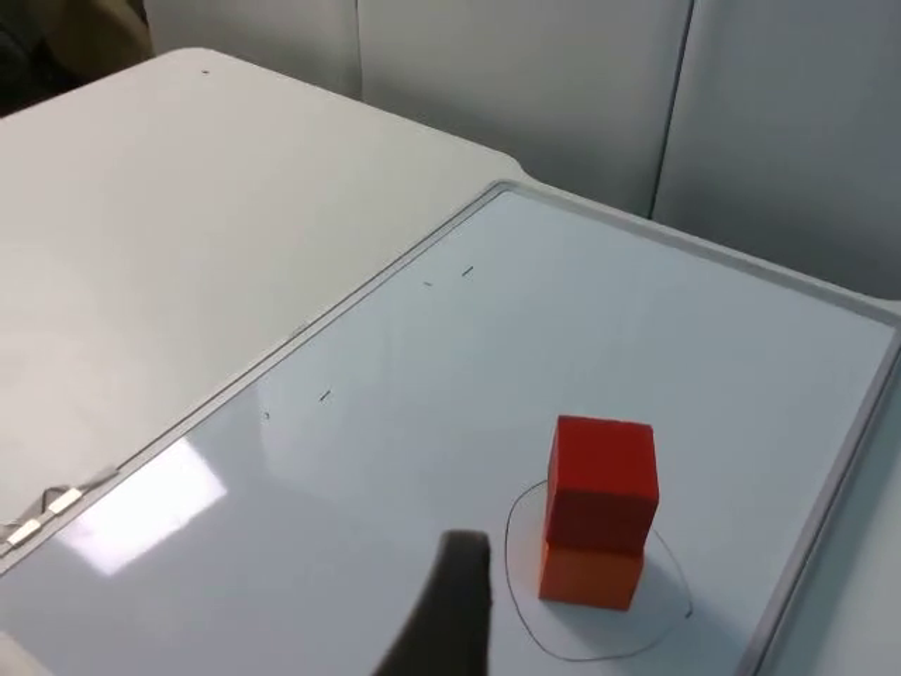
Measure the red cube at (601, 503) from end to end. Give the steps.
Real size ≈ 6.6 cm
Opposite edges: (597, 549), (610, 421)
Size in pixels = sqrt((610 - 597)^2 + (549 - 421)^2) = 129 px
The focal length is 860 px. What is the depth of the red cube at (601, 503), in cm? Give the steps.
Depth = focal length * real size / size in pixels = 860 * 6.6 / 129 = 44.0 cm
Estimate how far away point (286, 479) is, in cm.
54.7
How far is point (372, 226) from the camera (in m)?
0.78
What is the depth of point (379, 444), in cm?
57.1
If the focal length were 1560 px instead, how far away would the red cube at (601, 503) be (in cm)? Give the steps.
Depth = focal length * real size / size in pixels = 1560 * 6.6 / 129 = 79.8 cm
